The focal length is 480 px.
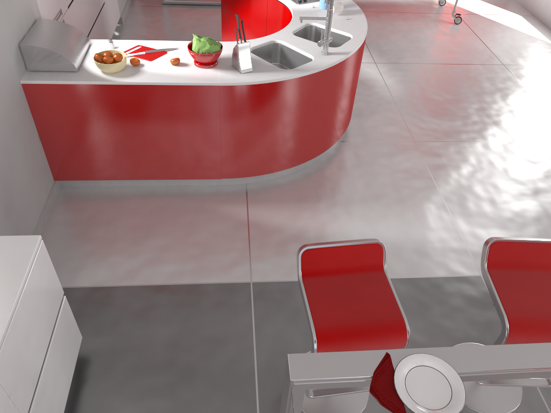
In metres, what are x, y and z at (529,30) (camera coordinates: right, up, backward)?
(3.32, 2.30, -6.24)

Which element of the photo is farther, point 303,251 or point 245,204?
point 245,204

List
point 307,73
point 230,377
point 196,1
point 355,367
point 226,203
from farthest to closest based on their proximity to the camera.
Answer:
point 196,1 > point 226,203 > point 307,73 > point 230,377 > point 355,367

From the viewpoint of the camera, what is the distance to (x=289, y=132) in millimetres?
3437

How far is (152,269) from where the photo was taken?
3.01 meters

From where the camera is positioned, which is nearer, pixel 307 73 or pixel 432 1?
pixel 307 73

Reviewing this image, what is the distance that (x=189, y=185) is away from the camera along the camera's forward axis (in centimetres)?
361

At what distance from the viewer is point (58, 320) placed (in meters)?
2.18

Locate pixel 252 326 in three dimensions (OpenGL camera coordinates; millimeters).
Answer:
(-134, -688, -2742)

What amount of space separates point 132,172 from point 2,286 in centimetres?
174

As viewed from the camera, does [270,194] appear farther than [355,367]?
Yes

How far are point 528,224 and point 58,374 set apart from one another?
10.5 feet

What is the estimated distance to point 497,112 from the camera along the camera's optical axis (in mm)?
4653

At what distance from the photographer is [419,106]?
15.3ft

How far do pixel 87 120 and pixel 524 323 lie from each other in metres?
2.74

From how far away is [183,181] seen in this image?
3.59m

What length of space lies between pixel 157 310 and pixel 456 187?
2.45 meters

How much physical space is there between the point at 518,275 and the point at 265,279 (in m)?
1.44

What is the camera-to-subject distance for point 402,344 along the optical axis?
76.4 inches

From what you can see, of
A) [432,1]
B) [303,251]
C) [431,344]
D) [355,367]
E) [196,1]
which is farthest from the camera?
[432,1]

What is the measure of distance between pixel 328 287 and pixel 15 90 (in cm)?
220

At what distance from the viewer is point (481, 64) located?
17.8ft

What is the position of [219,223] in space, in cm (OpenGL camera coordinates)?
(-39, -12, -333)
